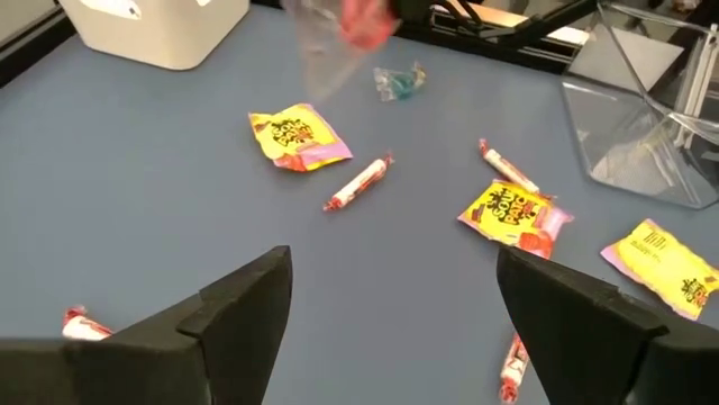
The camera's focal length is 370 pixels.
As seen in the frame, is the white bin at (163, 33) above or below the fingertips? The white bin at (163, 33) appears above the fingertips in the frame.
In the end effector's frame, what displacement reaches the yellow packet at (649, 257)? Measured from the fingertips in the end effector's frame, the yellow packet at (649, 257) lies 23.5 centimetres to the right, 9.1 centimetres down and 17.9 centimetres forward.
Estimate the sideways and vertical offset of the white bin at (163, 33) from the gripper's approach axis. To center the white bin at (163, 33) on the tool axis, the gripper moves 20.0 centimetres to the left and 9.3 centimetres up.
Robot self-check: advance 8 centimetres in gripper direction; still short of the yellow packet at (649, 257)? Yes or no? yes
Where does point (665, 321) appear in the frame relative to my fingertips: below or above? Point (665, 321) appears below the fingertips in the frame.
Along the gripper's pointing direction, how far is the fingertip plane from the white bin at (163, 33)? 28.1 centimetres from the fingertips.
